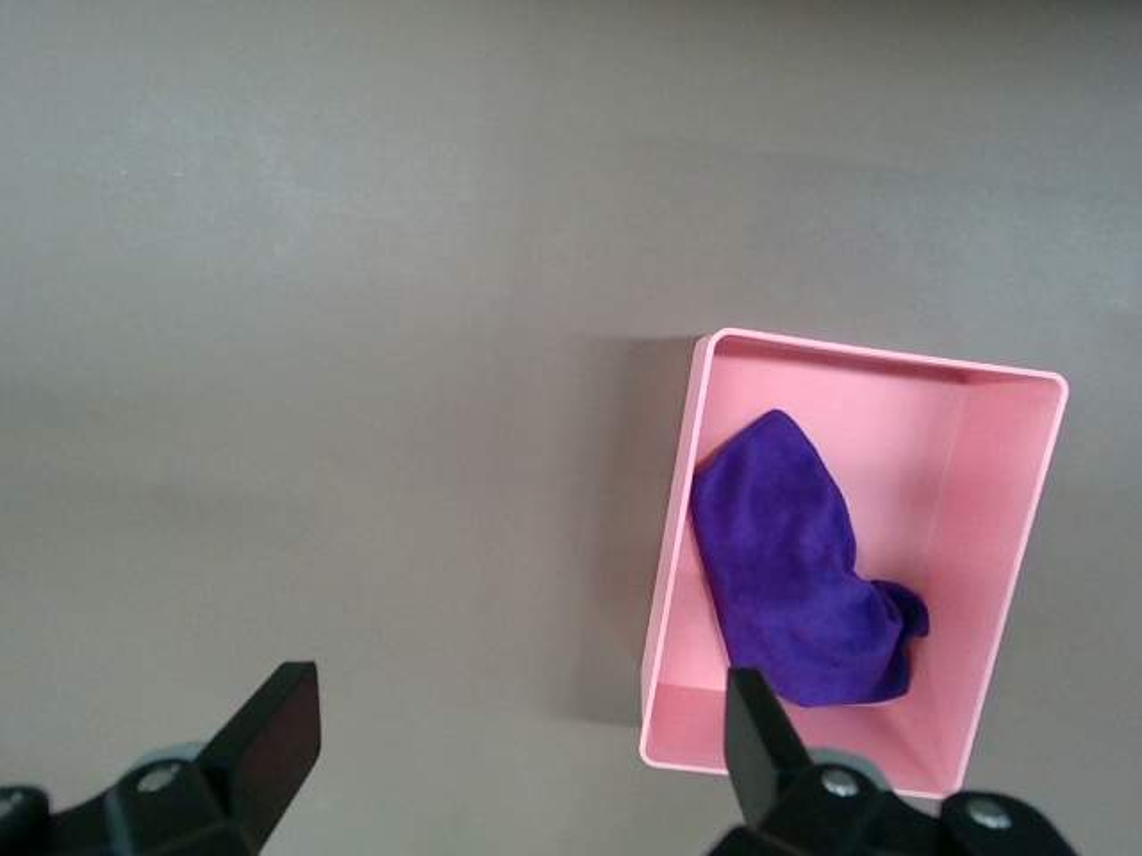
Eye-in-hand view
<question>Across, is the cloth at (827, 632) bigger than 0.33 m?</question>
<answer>Nope</answer>
